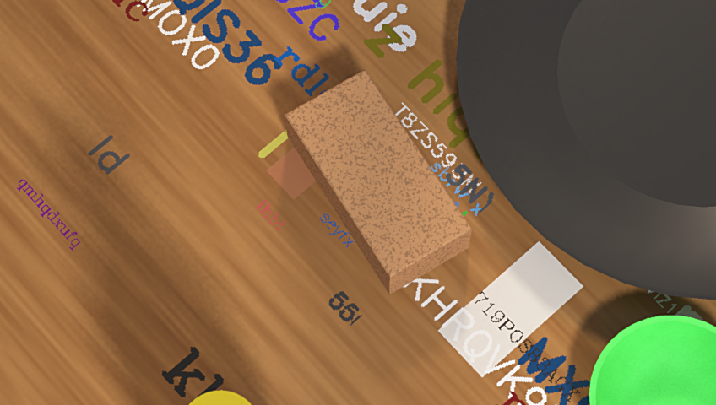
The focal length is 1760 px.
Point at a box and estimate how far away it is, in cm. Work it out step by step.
Location: (377, 181)
Edge pixels: (322, 94), (434, 268)
Apparent size = √((434 − 322)² + (268 − 94)²) = 207 px
True size ≈ 10.6 cm
Distance from the camera = focal length × true size / apparent size = 1760 × 10.6 / 207 = 90.1 cm
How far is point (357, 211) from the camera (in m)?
0.882
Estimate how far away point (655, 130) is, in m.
0.926
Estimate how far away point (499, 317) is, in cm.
89.7
